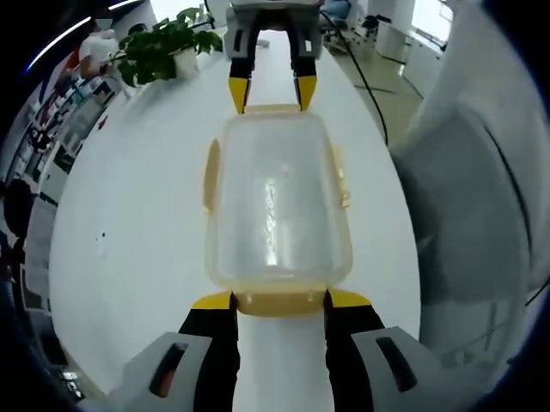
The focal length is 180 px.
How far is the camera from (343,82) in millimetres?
376

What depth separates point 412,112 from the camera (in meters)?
1.48

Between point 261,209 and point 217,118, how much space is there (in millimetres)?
260

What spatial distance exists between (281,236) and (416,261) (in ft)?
0.68

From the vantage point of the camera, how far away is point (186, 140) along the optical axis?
1.064ft

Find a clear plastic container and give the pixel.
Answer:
(277, 206)

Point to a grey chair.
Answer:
[468,215]

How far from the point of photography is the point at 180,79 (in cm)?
45.6

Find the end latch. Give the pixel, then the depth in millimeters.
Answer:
(279, 305), 110 millimeters

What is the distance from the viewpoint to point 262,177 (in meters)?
0.22

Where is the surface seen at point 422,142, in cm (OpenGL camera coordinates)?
(24.0, 10.8, -22.2)

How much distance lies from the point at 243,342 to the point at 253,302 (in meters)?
0.14

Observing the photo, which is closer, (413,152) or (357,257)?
(357,257)

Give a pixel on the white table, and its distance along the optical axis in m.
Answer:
(129, 232), 0.254 m

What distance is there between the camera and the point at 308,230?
0.629 ft

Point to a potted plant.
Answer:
[168, 47]

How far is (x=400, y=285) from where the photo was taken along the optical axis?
19.6 centimetres

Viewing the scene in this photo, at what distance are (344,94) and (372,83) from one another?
6.979ft

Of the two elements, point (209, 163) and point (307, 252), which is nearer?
point (209, 163)

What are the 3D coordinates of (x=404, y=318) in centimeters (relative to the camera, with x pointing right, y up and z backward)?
(17.6, -15.6, -17.6)

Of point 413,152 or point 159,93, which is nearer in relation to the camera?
point 413,152

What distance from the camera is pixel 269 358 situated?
0.17 meters
